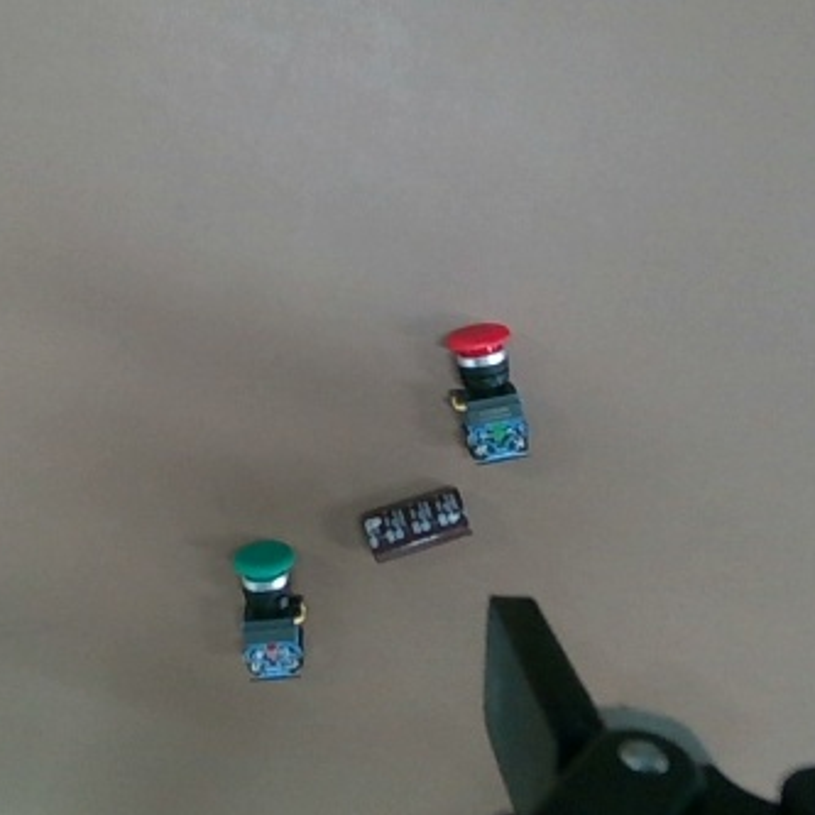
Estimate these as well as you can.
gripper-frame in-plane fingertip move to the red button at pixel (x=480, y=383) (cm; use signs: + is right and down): [+13.2, +4.9]
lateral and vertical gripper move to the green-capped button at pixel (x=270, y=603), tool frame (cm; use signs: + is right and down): [+0.8, +18.9]
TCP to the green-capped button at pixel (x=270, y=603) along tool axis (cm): 39.9
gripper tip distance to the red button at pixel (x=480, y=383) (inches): 16.3
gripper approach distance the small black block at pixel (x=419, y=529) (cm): 39.1
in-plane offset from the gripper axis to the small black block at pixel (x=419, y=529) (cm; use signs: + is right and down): [+9.8, +13.9]
